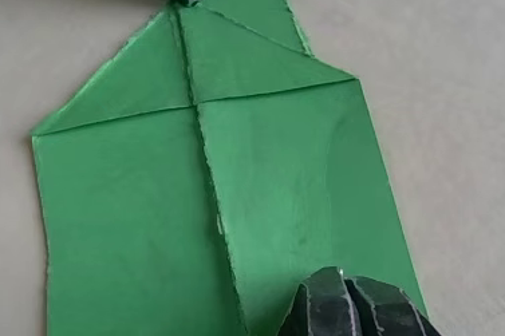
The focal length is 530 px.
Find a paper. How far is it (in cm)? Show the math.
Position in the image: (210, 172)
Opposite edges: (47, 301), (360, 93)
Apparent size = sqrt((360 - 47)^2 + (301 - 93)^2) = 376 px
Real size ≈ 8.4 cm
Depth = focal length * real size / apparent size = 530 * 8.4 / 376 = 11.8 cm
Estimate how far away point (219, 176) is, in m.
0.12
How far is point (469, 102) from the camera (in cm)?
12.8
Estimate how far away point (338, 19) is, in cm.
13.8
